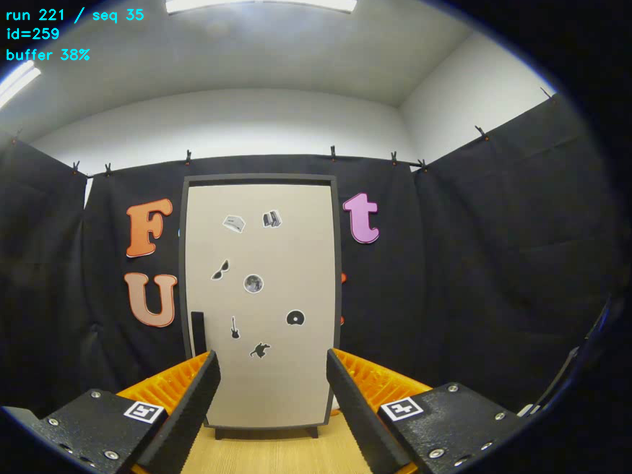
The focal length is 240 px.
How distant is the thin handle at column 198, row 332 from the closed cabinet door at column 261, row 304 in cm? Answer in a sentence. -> It's about 15.5cm.
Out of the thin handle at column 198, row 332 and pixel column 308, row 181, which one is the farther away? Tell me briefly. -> Looks like pixel column 308, row 181.
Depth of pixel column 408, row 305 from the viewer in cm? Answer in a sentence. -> It's roughly 112.1cm from the lens.
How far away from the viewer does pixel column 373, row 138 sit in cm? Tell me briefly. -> Roughly 182.5cm from the viewpoint.
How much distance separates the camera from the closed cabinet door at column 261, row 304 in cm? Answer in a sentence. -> The depth is 47.3cm.
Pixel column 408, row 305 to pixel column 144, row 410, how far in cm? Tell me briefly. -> Just about 124.9cm.
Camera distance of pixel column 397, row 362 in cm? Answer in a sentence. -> The camera is 105.0cm from pixel column 397, row 362.
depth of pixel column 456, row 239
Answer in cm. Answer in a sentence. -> Its depth is about 98.2cm.
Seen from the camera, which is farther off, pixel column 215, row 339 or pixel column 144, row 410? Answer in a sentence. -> I think pixel column 215, row 339.
